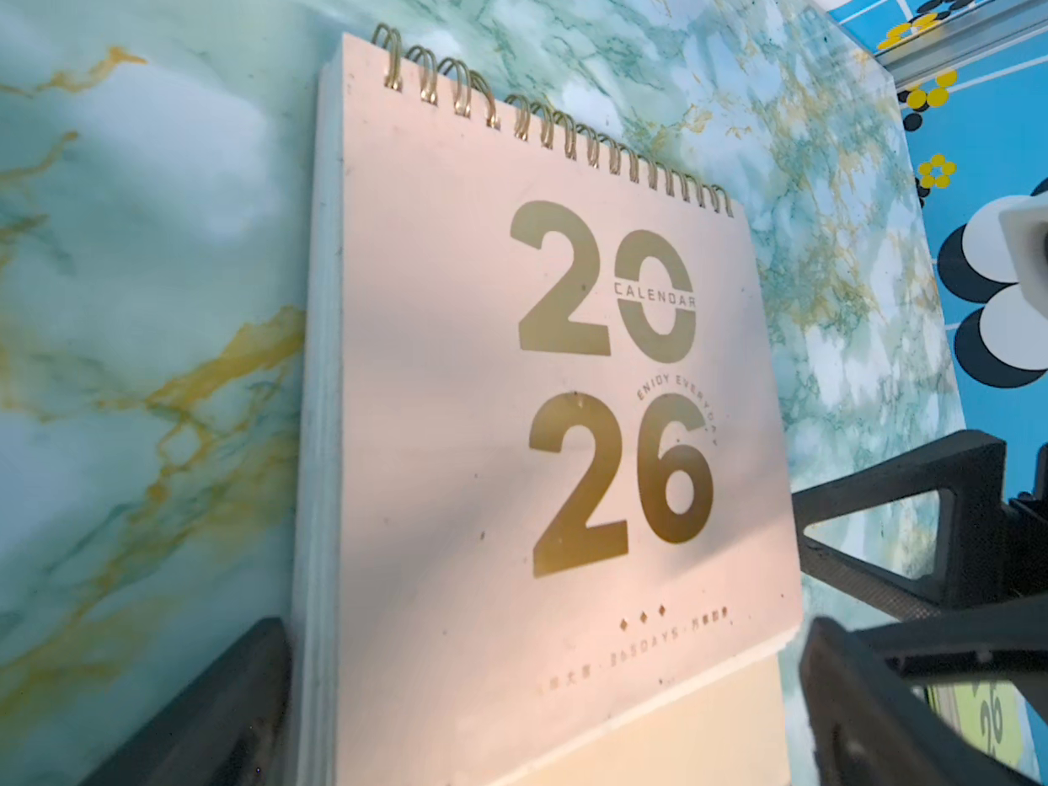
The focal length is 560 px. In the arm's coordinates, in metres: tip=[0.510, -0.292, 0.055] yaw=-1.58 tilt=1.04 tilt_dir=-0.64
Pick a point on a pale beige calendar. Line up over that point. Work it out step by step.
Pale beige calendar: at (545, 529)
Going straight down, the gripper lands at: (461, 631)
Error right in the picture ≈ 0.021 m
Error up in the picture ≈ 0.017 m
Picture right, in the arm's axes = (cos(yaw), sin(yaw)) = (cos(-1.58), sin(-1.58)) = (-0.009, -1.000)
Picture up, in the arm's axes = (-sin(yaw), cos(yaw)) = (1.000, -0.009)
Move = error right × picture right + error up × picture up = 0.021 × (-0.009, -1.000) + 0.017 × (1.000, -0.009) = (0.017, -0.021) m
Target = tip + move = (0.510, -0.292) + (0.017, -0.021) = (0.527, -0.313) m
Distance to move = √(0.017² + (-0.021)²) = 0.027 m
Lined up before moving (within 0.02 m)? 0.027 ≥ 0.02, so no
